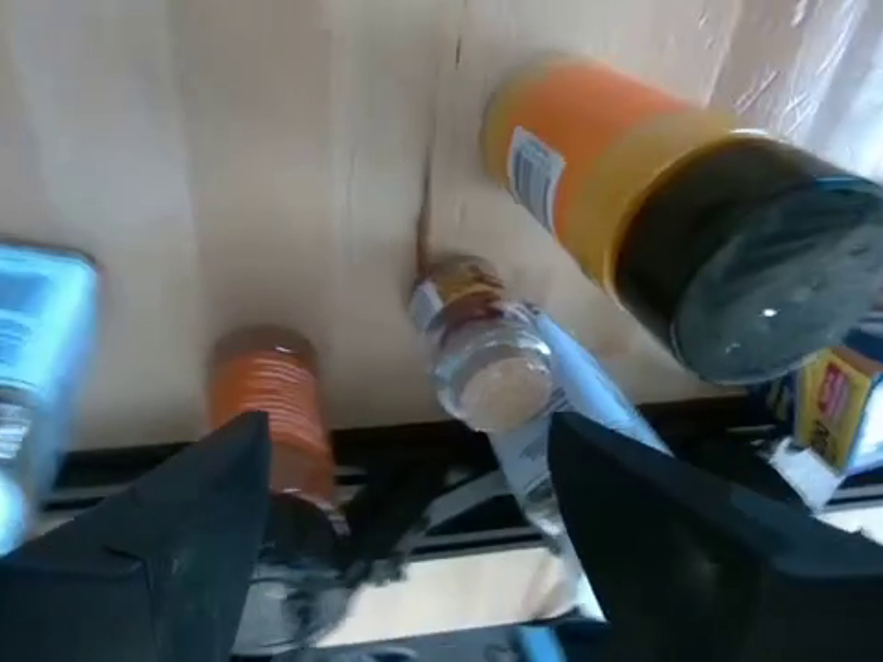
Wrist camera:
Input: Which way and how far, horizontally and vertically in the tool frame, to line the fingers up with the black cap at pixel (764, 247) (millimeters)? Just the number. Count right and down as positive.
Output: 65, -32
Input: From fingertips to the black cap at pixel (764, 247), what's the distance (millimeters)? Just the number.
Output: 73
